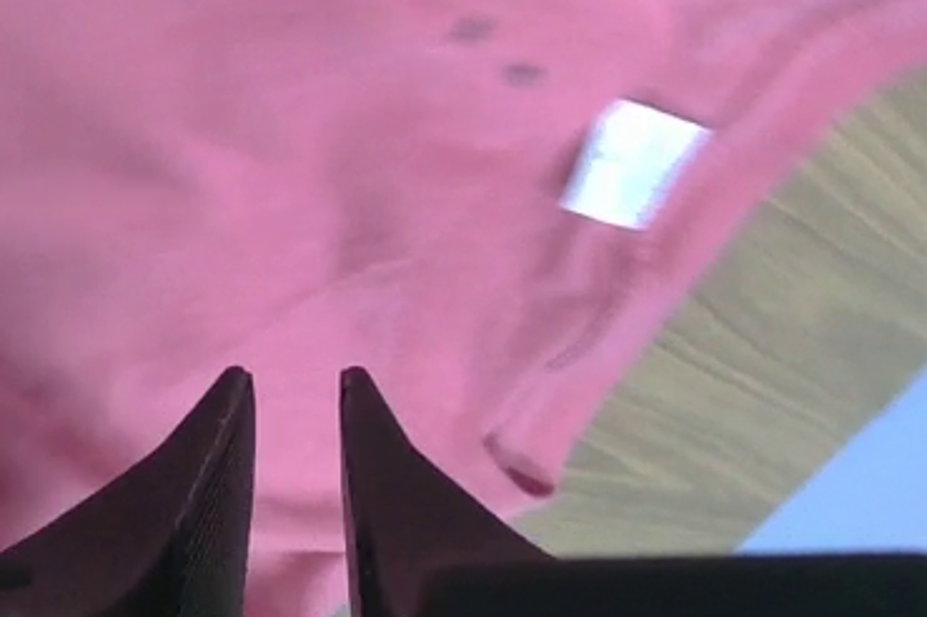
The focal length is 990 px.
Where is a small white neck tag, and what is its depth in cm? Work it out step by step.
Pixel: (640, 146)
Edges: (611, 222), (659, 112)
Size in the image = √((659 - 611)² + (222 - 112)²) = 120 px
True size ≈ 2.5 cm
Distance from the camera = focal length · true size / size in the image = 990 · 2.5 / 120 = 20.6 cm
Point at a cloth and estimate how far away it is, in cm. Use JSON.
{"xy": [38, 38], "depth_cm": 15.1}
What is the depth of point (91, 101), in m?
0.160
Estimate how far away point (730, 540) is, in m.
0.342
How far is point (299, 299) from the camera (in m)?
0.201
